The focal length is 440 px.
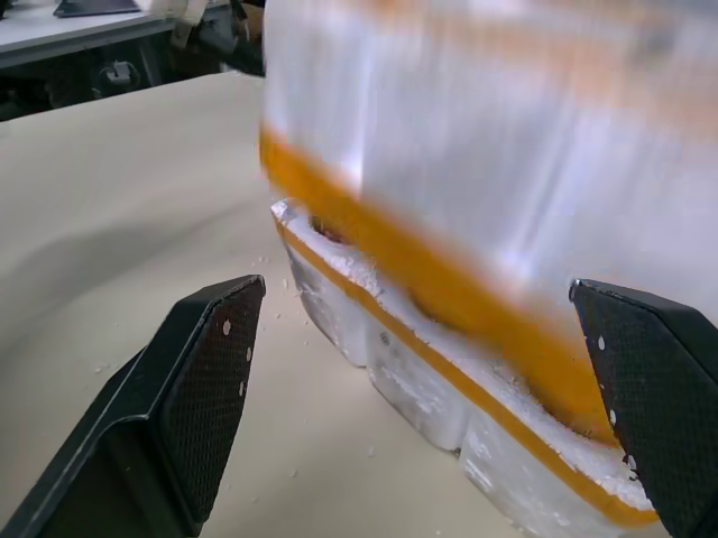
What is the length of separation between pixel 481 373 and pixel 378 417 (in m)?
0.11

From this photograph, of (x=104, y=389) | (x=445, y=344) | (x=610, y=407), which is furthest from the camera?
(x=445, y=344)

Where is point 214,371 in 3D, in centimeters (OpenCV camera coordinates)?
(-2.3, 1.7, 7.4)

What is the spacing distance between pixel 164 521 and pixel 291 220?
23.2 centimetres

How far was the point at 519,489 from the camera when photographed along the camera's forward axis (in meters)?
0.21

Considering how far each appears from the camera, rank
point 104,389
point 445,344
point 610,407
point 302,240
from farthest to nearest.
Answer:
point 302,240, point 445,344, point 610,407, point 104,389

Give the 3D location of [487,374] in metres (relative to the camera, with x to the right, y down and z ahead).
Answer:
(0.060, 0.048, 0.200)

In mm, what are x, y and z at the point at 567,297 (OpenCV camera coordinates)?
(63, 8, 130)

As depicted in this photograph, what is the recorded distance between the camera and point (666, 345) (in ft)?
0.23

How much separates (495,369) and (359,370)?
13.1cm

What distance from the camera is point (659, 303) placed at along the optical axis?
78mm

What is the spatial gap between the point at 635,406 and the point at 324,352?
26.2 centimetres

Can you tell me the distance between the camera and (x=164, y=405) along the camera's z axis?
0.194 feet

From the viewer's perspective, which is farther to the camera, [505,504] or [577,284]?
[505,504]

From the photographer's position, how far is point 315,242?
10.53 inches

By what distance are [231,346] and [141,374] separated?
0.02m

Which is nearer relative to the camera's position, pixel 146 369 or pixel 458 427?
pixel 146 369

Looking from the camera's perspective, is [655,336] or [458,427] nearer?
[655,336]

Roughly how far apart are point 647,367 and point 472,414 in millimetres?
148

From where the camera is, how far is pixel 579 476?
0.550 feet

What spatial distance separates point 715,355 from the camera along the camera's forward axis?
65 millimetres

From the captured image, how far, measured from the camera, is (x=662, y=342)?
0.07 metres

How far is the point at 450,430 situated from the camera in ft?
0.79
